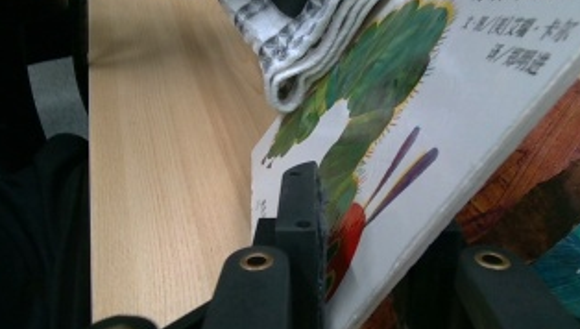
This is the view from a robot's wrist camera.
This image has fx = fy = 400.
Is the book near (479,85) at less than 40 mm from the camera?

No.

Is point (194,150) at less than 500 mm from the camera?

Yes.

Is point (324,152) at less than 300 mm from the camera?

Yes.

